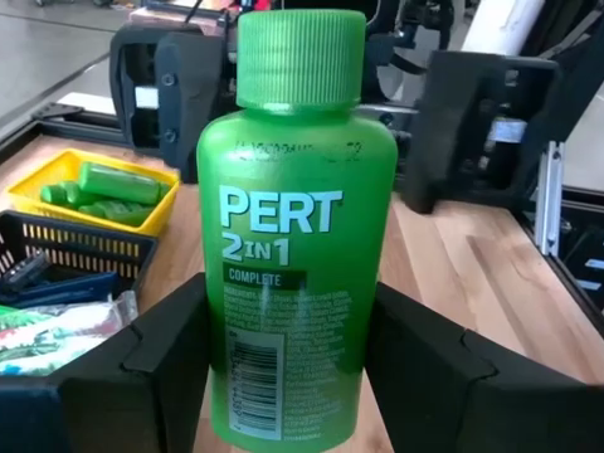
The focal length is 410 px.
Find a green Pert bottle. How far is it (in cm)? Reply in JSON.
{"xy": [296, 159], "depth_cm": 7.0}
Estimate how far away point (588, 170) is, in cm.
257.7
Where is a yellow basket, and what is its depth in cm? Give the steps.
Location: (61, 170)
Endpoints: (26, 176), (173, 204)
Apparent span = sqrt((173 - 26)**2 + (204 - 176)**2) = 150 px
True span ~ 15.7 cm
Distance = focal length * true span / apparent span = 410 * 15.7 / 150 = 42.9 cm
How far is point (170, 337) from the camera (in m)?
0.07
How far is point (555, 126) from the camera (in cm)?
53.4
